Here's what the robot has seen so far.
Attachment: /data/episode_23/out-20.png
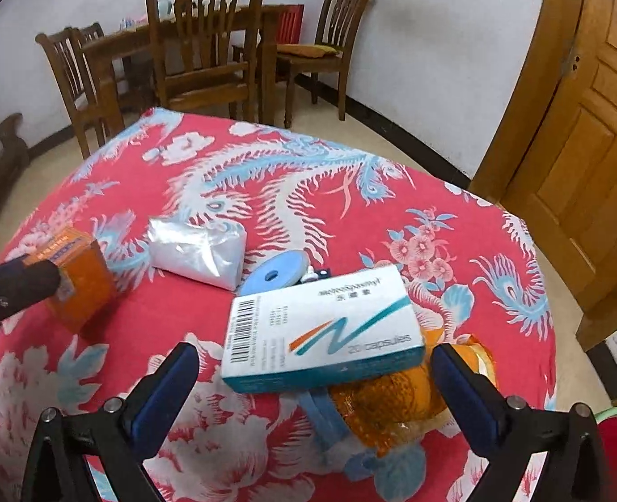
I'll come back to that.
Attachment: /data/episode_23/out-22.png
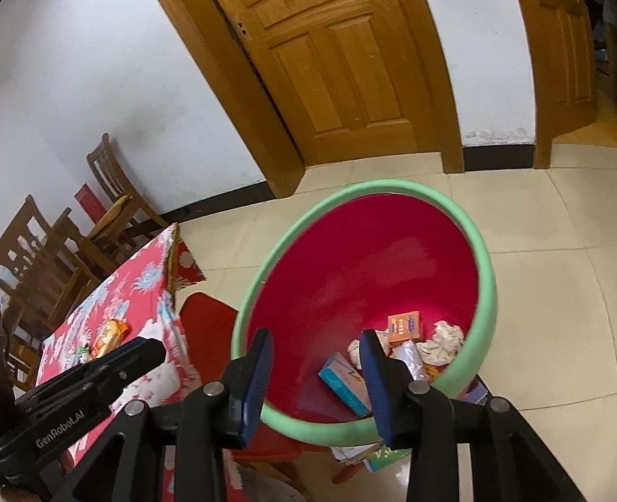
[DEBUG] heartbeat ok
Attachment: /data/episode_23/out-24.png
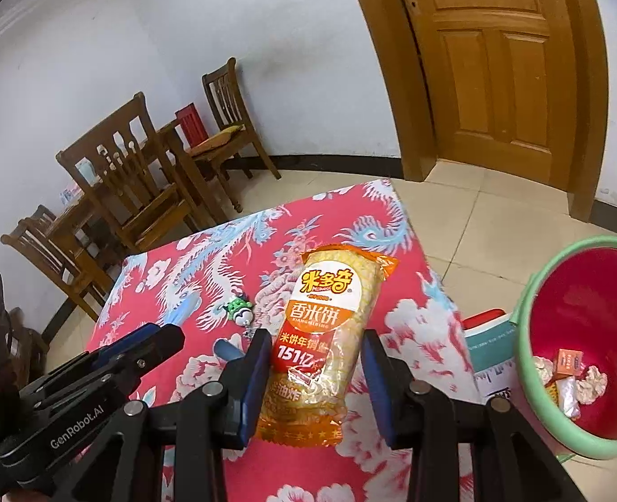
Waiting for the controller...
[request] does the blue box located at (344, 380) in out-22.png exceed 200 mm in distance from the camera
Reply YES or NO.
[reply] YES
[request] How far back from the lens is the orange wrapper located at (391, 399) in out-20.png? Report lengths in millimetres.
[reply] Approximately 102 mm
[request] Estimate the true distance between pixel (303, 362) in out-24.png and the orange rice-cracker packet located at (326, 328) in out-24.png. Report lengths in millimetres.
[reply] Approximately 17 mm
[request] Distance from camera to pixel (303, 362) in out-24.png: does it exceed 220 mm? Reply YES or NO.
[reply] NO
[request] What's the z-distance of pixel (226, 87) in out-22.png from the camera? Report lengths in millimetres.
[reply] Approximately 1059 mm
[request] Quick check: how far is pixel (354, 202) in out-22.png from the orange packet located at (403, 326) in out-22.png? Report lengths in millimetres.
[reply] Approximately 204 mm
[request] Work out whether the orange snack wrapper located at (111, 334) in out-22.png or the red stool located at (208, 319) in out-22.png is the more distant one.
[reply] The red stool
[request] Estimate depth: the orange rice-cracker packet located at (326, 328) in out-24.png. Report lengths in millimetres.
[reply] Approximately 111 mm
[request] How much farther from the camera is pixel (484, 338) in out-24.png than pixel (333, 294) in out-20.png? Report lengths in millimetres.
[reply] 298 mm
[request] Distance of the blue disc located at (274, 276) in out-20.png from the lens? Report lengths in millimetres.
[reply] Approximately 175 mm
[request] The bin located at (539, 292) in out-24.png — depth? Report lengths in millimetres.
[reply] Approximately 215 mm
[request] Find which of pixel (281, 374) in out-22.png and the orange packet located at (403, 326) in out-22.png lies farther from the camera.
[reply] The orange packet located at (403, 326) in out-22.png
